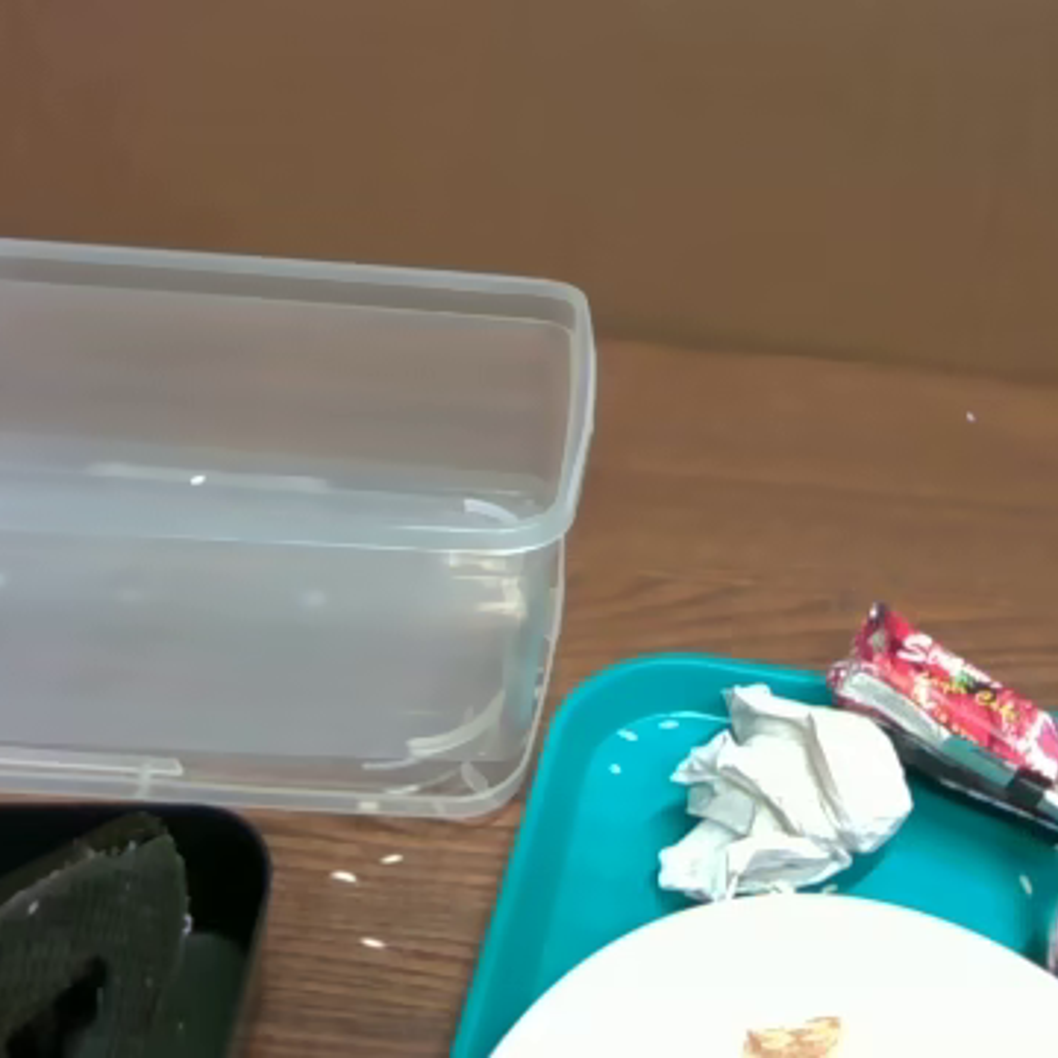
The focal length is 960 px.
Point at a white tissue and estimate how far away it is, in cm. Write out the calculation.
Position in the image: (797, 777)
Opposite edges: (674, 773), (884, 841)
Size in pixels = √((884 − 674)² + (841 − 773)²) = 221 px
Physical size ≈ 6.3 cm
Distance = focal length × physical size / size in pixels = 960 × 6.3 / 221 = 27.4 cm
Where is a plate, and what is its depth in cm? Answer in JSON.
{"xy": [733, 968], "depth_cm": 24.5}
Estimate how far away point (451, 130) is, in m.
0.554
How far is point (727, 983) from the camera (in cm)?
24.3
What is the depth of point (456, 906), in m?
0.269
